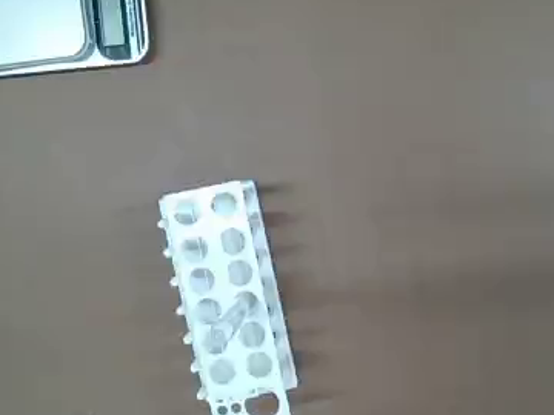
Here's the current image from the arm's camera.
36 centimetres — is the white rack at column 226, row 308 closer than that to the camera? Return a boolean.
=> False
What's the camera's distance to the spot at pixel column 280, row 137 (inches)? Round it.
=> 24 inches
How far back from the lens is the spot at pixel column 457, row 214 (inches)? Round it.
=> 23 inches
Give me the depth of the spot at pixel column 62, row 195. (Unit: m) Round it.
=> 0.63 metres
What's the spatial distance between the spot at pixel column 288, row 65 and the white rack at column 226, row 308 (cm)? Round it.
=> 25 centimetres
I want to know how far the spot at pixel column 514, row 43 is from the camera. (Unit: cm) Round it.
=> 58 centimetres
